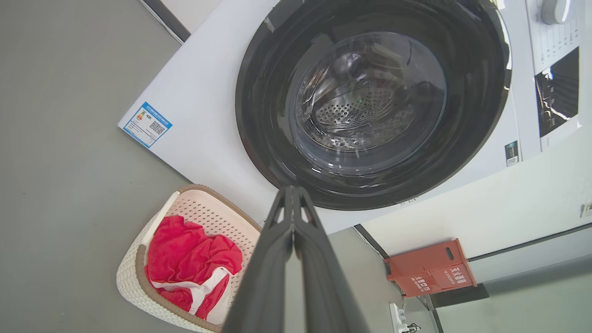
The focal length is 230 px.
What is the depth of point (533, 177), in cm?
125.7
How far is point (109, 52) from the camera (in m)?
0.61
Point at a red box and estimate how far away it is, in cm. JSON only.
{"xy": [430, 271], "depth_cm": 169.6}
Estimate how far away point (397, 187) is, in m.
0.56
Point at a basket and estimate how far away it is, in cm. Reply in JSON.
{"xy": [194, 202], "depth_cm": 52.5}
